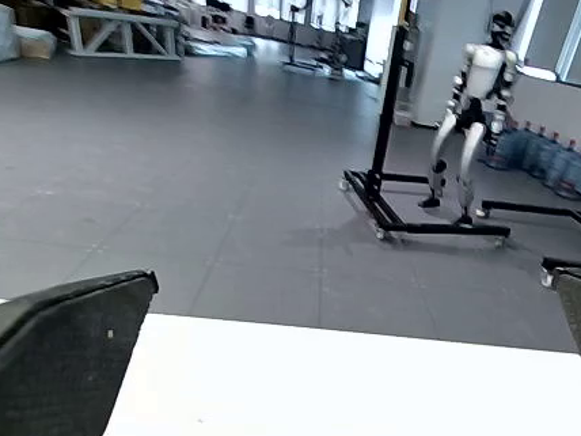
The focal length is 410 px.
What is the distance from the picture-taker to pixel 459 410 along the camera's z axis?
1.174 ft

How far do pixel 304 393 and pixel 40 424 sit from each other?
33.4cm

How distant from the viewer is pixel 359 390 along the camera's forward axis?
0.374 meters

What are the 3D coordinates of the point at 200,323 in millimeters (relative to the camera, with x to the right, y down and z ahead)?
(-95, 113, 445)

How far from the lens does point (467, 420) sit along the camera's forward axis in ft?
1.142

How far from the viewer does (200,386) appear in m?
0.369

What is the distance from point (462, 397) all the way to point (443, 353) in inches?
2.37

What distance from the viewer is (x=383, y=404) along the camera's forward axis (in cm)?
36.0

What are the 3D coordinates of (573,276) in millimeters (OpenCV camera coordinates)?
(61, 12, 82)

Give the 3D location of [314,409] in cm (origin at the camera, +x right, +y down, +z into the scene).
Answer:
(2.1, 17.0, 35.2)

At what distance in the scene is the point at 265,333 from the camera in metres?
0.439

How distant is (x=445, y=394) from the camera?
1.234 ft

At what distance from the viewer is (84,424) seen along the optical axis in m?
0.074

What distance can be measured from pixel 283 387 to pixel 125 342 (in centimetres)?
31.5

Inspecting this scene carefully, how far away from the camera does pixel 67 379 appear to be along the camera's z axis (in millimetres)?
71

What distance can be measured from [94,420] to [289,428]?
0.293m

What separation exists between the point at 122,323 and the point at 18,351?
0.086 feet
